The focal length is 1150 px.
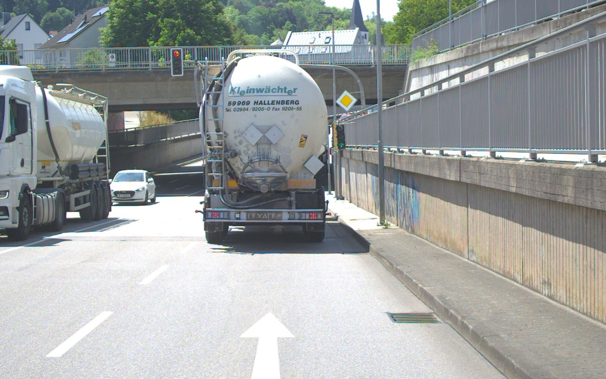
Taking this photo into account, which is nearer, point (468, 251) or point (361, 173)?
point (468, 251)

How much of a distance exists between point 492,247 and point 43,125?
1350 cm

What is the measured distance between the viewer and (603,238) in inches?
395

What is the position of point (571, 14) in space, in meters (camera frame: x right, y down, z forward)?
(6.05, -3.92, 25.87)

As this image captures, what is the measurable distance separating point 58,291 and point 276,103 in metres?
8.19

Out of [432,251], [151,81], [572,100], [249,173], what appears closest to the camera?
[572,100]

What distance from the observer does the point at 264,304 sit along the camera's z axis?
518 inches

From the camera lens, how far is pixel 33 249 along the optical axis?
22229 mm

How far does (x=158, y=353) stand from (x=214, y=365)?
30.0 inches

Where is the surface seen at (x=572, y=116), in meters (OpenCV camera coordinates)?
(2.65, -0.71, 11.31)

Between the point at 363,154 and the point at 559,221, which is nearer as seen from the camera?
the point at 559,221

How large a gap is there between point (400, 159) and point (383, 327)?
16.4m

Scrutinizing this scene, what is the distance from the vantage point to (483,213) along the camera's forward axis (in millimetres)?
16280

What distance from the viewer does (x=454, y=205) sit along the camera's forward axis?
1903 cm

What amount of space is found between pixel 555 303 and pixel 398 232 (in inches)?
519

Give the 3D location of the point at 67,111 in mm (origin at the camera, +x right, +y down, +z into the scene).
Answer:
(-6129, -2013, 29920)

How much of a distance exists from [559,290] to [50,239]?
1548 centimetres

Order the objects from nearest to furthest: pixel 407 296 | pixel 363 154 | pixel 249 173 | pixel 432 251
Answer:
pixel 407 296
pixel 432 251
pixel 249 173
pixel 363 154

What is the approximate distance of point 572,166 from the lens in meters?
11.9

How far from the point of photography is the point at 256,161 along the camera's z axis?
2166cm

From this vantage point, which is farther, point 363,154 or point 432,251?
point 363,154

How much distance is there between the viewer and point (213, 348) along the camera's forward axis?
9.93 m

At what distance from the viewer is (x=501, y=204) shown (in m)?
14.9
